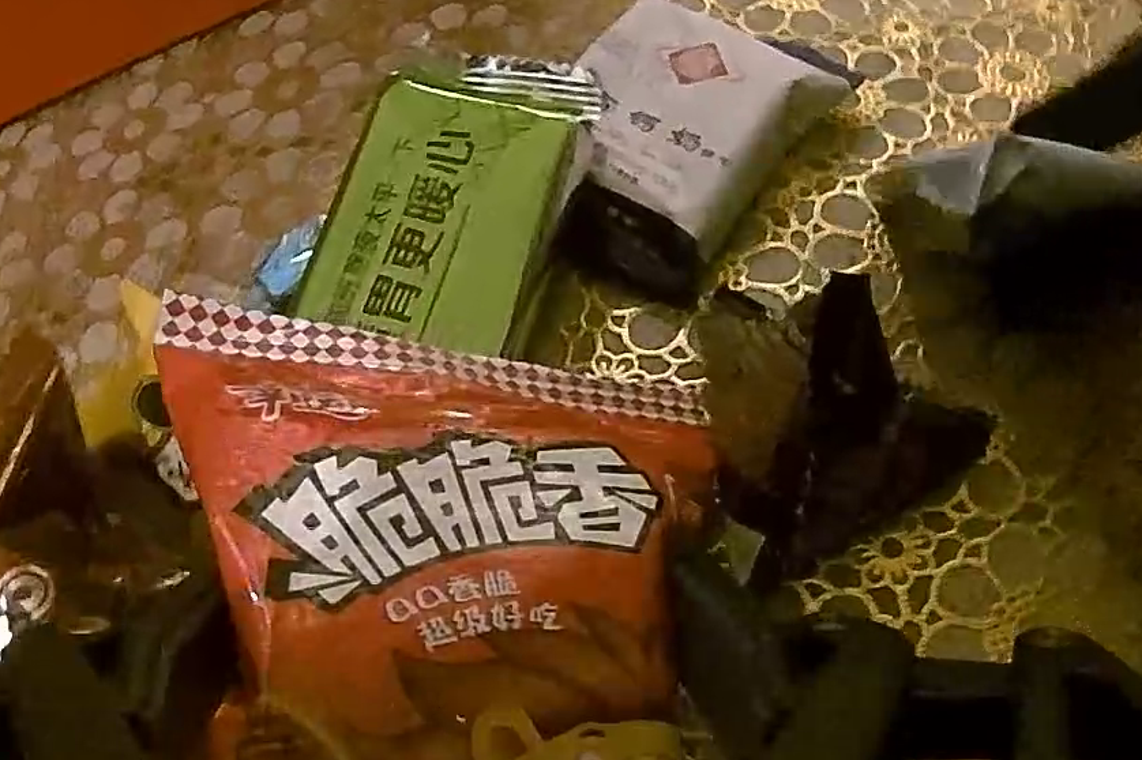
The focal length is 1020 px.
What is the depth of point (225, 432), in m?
0.145
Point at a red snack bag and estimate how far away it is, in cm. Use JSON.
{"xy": [453, 553], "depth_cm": 13.5}
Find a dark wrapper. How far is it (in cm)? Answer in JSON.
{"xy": [844, 431], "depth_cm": 16.2}
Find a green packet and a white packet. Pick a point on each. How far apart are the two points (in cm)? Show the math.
Green packet: at (434, 213), depth ≈ 20.8 cm
White packet: at (692, 117), depth ≈ 22.6 cm
Gap in the image plane ≈ 6.4 cm
Depth gap = 22.6 − 20.8 = 1.8 cm
Straight-line distance = √(gap in the image plane² + depth gap²) = √(6.4² + 1.8²) = 6.6 cm
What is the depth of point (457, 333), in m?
0.198
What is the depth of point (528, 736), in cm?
12.2
